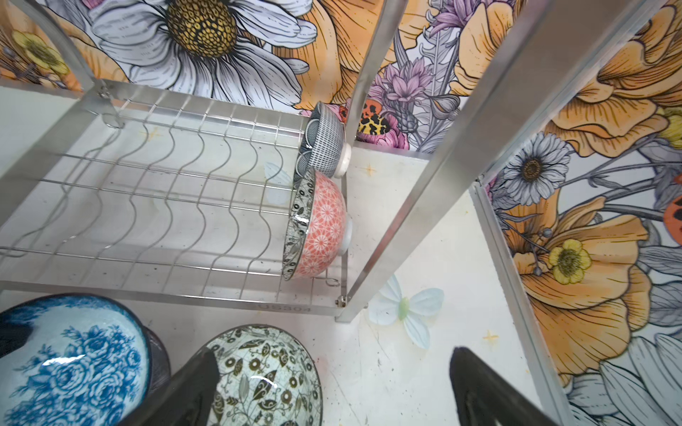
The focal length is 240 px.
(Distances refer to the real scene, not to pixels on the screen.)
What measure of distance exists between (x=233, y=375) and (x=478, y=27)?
1.721 feet

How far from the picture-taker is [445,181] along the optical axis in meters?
0.11

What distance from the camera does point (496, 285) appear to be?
1.202ft

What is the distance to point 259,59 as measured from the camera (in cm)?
39.1

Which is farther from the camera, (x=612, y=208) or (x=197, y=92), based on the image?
(x=197, y=92)

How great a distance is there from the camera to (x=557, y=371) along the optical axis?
0.36m

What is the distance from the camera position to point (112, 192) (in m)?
0.33

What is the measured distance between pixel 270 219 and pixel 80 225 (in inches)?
9.12

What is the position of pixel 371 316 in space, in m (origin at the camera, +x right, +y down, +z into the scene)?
(0.048, 0.110, 0.308)

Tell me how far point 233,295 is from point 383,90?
1.300ft

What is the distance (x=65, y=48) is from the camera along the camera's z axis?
0.30m

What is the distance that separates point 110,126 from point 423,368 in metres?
0.57

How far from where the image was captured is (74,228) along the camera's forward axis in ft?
0.97

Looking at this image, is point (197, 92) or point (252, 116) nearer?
point (252, 116)

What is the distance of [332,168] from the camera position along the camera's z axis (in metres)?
0.30

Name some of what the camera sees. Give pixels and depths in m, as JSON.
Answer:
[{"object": "pink-backed bowl", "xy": [320, 228], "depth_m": 0.211}, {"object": "black-and-white leaf bowl", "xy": [265, 380], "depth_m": 0.232}, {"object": "grey lined bowl", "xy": [324, 140], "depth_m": 0.280}]

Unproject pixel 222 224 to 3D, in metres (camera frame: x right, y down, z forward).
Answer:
(-0.155, -0.002, 0.332)
